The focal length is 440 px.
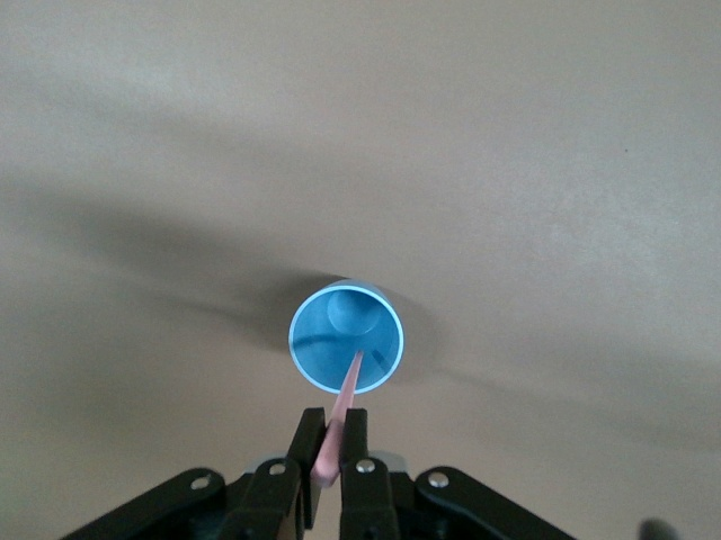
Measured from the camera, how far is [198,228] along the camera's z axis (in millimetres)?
394

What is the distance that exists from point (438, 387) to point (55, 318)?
0.368 m

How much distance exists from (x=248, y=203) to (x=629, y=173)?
1.098 ft

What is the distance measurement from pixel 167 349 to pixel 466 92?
357 mm

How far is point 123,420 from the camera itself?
421 millimetres

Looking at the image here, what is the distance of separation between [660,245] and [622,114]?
0.394 feet

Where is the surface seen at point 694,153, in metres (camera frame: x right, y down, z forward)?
(0.285, -0.102, 0.371)

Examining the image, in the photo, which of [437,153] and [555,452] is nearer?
[437,153]

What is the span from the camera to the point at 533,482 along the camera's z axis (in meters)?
0.416

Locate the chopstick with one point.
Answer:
(341,413)

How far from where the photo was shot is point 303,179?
38.5 cm

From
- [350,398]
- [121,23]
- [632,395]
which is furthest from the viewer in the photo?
[632,395]

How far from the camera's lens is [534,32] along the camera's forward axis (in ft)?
1.191

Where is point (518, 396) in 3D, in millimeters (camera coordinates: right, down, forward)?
(145, 117, 405)

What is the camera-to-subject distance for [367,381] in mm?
309

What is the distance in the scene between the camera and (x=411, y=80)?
1.217ft

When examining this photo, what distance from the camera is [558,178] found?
37.8 cm

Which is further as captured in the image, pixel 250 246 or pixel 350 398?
pixel 250 246
